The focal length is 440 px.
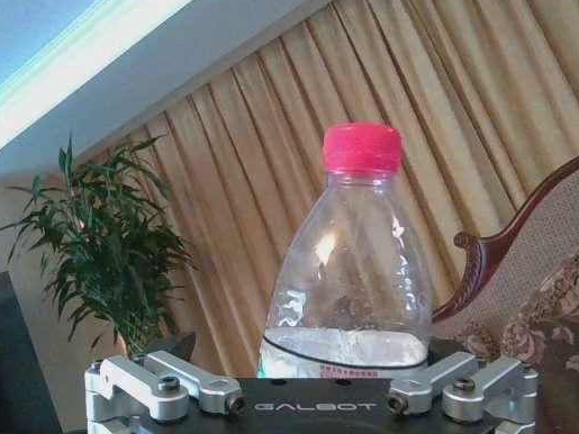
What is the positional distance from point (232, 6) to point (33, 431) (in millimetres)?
2262

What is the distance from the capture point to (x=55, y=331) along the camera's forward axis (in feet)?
8.638

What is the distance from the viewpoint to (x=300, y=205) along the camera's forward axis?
2.526 metres

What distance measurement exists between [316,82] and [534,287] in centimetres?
153.9

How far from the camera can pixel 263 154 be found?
261.8 cm

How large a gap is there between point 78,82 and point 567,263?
7.074 feet

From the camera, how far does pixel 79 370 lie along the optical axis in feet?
8.478

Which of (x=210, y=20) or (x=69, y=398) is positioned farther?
(x=69, y=398)

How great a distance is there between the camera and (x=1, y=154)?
239.7 centimetres

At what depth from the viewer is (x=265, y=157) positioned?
8.571 ft

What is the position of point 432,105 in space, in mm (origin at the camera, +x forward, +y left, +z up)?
(2214, -704, 551)

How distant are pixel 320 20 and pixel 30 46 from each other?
4.823ft

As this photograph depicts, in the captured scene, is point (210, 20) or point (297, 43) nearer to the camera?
point (210, 20)

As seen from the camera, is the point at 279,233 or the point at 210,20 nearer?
the point at 210,20

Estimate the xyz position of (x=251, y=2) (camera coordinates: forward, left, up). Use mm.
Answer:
(2059, 176, 983)

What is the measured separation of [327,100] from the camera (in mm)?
2456

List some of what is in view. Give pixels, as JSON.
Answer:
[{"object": "bottle", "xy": [350, 272]}]

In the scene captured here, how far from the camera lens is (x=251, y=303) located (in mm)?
2678
